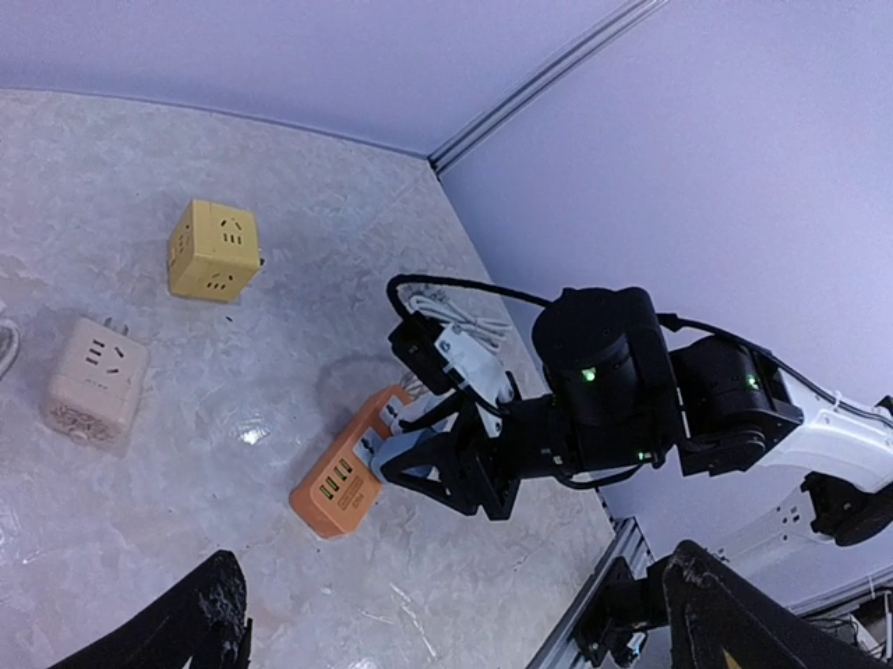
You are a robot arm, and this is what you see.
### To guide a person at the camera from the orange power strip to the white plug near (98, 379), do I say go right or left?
left

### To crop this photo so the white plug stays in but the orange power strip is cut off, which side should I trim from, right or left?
right

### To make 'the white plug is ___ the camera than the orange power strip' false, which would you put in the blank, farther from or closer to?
farther from

